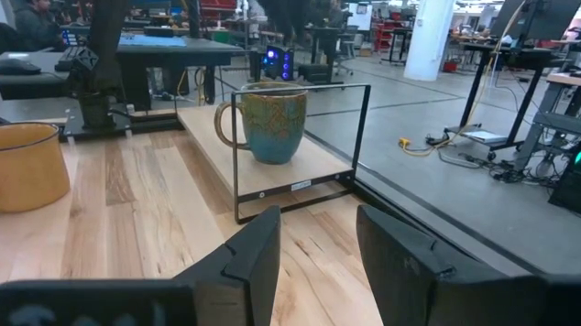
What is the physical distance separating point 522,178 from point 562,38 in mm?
1215

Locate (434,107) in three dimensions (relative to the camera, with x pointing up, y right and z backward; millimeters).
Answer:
(844, 2199, -4518)

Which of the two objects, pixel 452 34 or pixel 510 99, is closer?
pixel 510 99

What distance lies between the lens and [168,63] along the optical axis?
102.2 centimetres

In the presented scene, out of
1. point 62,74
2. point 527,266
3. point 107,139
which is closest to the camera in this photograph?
point 107,139

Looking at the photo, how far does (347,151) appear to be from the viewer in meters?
2.850

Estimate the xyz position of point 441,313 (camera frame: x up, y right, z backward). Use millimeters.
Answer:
(-29, 29, -57)

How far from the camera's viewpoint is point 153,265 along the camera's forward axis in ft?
1.102

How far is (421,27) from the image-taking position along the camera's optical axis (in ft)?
16.967

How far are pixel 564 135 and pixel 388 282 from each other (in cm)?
331.4

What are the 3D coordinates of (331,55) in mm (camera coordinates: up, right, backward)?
(1786, 677, -4941)

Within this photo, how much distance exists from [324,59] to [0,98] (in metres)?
4.771

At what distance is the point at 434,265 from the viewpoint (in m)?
0.062

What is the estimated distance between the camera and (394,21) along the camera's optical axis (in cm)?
562.2

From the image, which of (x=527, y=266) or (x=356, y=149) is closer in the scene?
(x=356, y=149)

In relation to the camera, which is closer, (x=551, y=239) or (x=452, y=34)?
(x=551, y=239)

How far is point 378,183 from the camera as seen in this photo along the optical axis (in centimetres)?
235.7

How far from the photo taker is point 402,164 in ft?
8.920

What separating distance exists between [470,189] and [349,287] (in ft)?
8.081

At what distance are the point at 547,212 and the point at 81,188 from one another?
2735mm

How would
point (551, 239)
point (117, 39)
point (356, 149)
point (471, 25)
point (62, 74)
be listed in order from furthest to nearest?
point (471, 25) → point (551, 239) → point (62, 74) → point (117, 39) → point (356, 149)

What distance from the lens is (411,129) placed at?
359.0 cm

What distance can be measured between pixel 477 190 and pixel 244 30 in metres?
4.575
